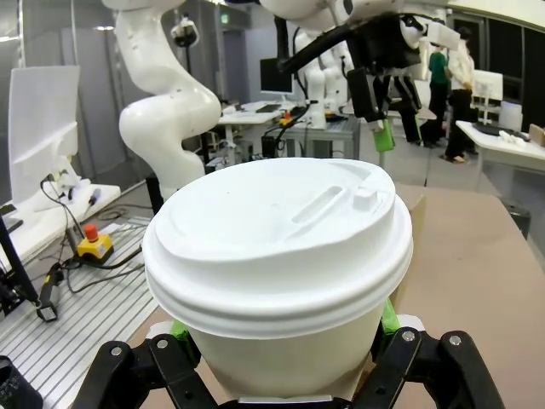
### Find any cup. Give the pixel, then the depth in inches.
(x=277, y=273), 2.8 inches

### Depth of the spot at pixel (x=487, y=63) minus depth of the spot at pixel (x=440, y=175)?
60.6 inches.

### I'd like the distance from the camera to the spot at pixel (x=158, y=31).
21.8 inches.

